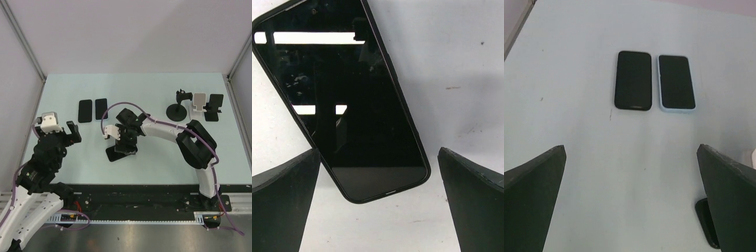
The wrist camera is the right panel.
Input: Moving forward 20 cm along where it's aimed, does the hand stay short of the light-blue-cased phone @ (677, 82)?
Output: Yep
Input: Could you estimate how far the black-cased phone @ (633, 79) is from the fingertips of the gripper in centimeters?
Output: 34.1
Input: Left or right: where is the light-blue-cased phone @ (677, 82) relative to the jaws?
Output: right
